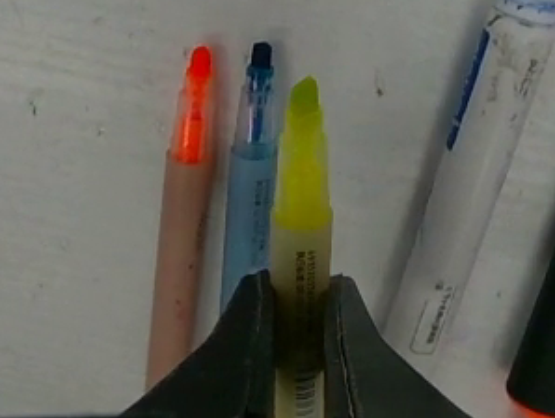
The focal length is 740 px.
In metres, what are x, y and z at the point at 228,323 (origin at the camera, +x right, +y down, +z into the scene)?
(-0.008, 0.018, 0.117)

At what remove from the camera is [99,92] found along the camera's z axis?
0.557 ft

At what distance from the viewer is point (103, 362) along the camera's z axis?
0.678ft

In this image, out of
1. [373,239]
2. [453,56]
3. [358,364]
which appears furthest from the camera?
[373,239]

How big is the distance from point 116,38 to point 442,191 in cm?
8.1

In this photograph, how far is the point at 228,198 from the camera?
0.568 feet

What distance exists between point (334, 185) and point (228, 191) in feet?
0.084

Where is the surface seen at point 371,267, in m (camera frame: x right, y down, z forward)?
(0.024, 0.015, 0.186)

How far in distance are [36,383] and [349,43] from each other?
130 mm

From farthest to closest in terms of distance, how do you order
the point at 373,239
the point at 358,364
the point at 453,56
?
the point at 373,239 → the point at 453,56 → the point at 358,364

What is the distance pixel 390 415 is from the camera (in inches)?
3.25

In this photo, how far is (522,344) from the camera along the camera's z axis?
0.189 metres

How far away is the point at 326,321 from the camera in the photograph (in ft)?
0.408

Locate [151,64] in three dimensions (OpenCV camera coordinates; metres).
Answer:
(-0.028, -0.033, 0.166)

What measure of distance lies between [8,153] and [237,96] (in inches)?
2.31

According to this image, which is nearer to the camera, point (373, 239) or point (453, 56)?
point (453, 56)

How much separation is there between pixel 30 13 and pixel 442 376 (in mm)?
139

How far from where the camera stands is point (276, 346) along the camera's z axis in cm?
12.4

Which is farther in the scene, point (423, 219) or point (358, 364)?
point (423, 219)

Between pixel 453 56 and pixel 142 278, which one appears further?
pixel 142 278

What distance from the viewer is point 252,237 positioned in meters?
0.176

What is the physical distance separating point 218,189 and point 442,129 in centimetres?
5.5

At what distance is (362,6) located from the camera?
15.6 cm
